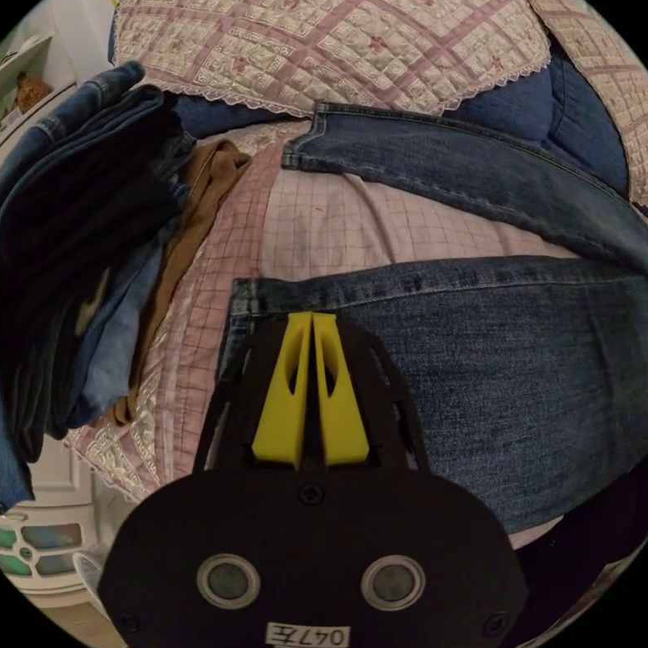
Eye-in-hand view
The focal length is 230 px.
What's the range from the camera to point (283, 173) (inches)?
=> 11.9 inches.
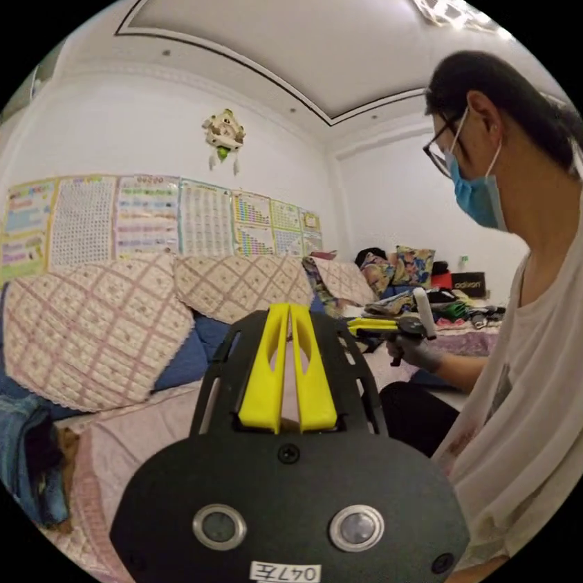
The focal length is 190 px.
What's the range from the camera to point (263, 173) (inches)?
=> 86.1 inches.
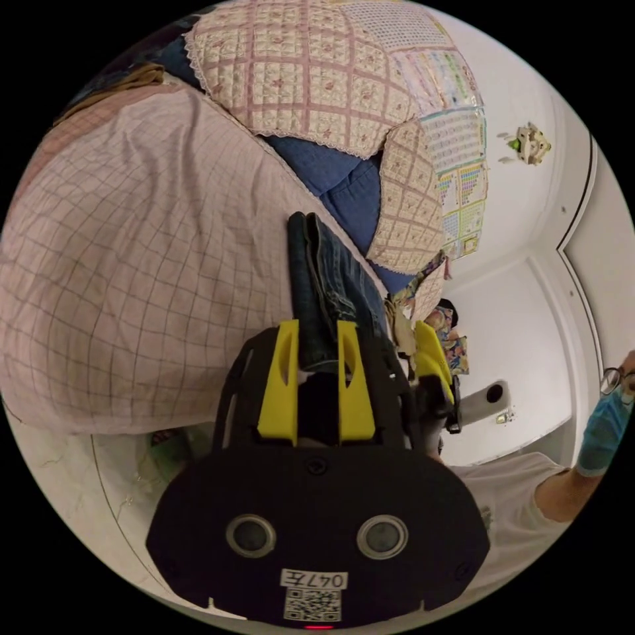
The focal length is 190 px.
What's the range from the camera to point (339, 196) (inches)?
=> 29.4 inches.
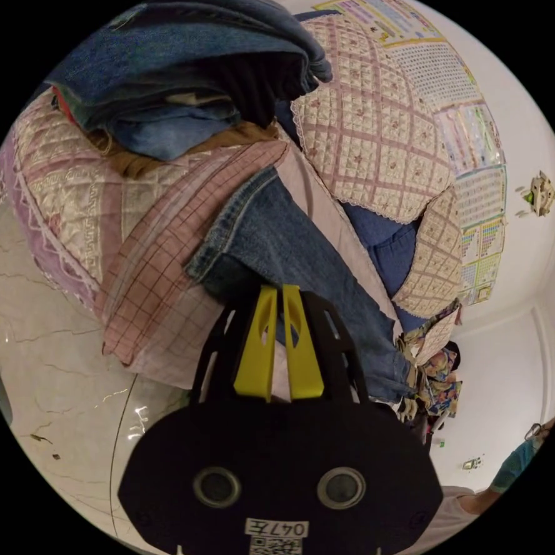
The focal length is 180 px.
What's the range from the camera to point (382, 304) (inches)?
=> 33.9 inches.
